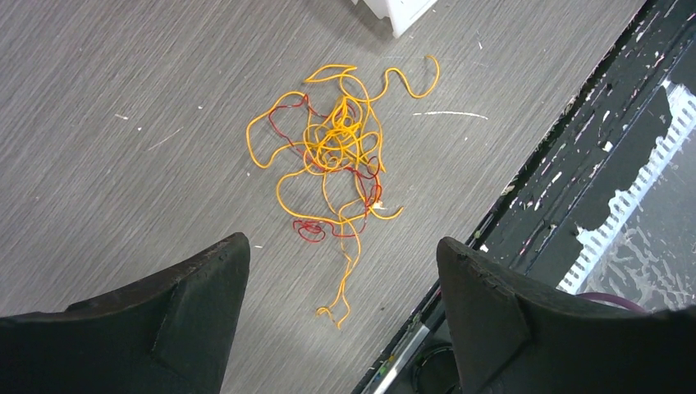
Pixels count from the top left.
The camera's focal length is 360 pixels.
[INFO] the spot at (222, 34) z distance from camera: 0.316 meters
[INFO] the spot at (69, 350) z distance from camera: 0.054 meters
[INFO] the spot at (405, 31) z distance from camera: 0.311 meters
